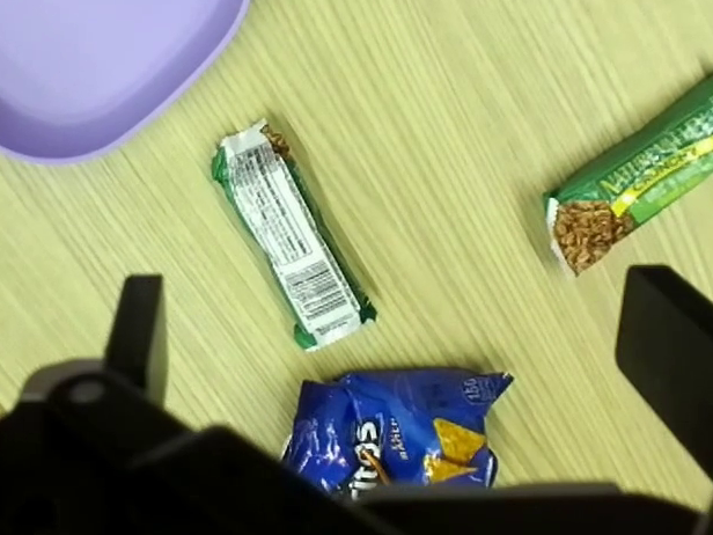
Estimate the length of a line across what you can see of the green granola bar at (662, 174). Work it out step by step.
Physical size: about 4.1 cm
Edges: (635, 132), (677, 198)
Size in the image = sqrt((677 - 635)^2 + (198 - 132)^2) = 78 px
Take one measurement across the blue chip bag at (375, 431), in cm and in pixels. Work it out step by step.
Physical size: about 11.3 cm
Edges: (288, 436), (486, 426)
Size in the image = sqrt((486 - 288)^2 + (436 - 426)^2) = 198 px
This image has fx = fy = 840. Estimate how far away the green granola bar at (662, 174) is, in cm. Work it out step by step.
Depth = focal length * physical size / size in the image = 840 * 4.1 / 78 = 44.2 cm
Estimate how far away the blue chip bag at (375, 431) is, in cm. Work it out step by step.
Depth = focal length * physical size / size in the image = 840 * 11.3 / 198 = 47.9 cm
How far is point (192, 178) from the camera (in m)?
0.477
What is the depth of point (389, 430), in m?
0.487
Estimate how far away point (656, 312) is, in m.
0.145
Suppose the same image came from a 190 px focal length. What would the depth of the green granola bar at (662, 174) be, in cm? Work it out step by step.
Depth = focal length * physical size / size in the image = 190 * 4.1 / 78 = 10.0 cm
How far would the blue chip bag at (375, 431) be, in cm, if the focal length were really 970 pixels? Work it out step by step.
Depth = focal length * physical size / size in the image = 970 * 11.3 / 198 = 55.4 cm
